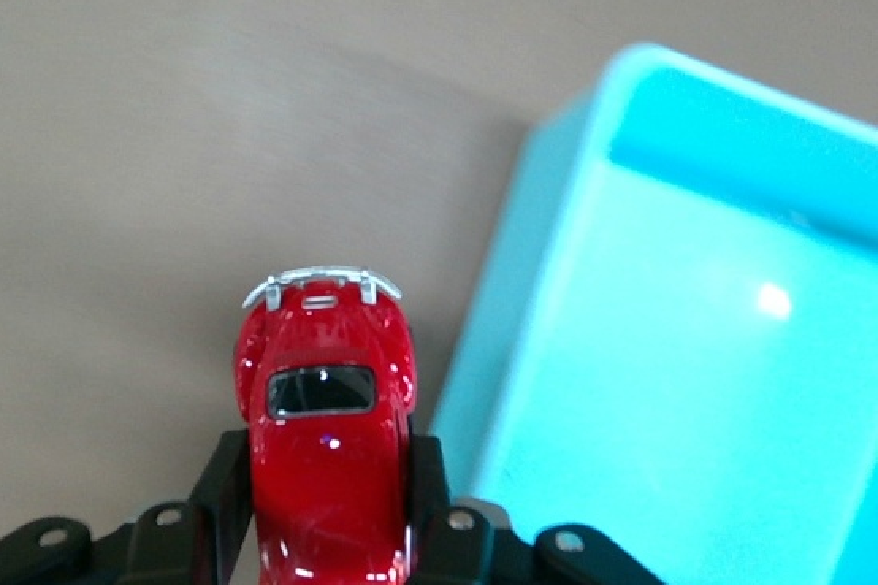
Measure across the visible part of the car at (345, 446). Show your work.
True size ≈ 3.5 cm
Edge pixels: (249, 446), (408, 446)
Size in the image = 408 − 249 = 159 px
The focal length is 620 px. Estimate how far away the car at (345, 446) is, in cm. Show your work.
Depth = focal length × true size ÷ size in the image = 620 × 3.5 ÷ 159 = 13.6 cm
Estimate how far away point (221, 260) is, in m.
0.279
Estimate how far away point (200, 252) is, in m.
0.278
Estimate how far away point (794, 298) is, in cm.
29.9
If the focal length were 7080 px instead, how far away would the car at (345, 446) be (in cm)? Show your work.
Depth = focal length × true size ÷ size in the image = 7080 × 3.5 ÷ 159 = 155.8 cm
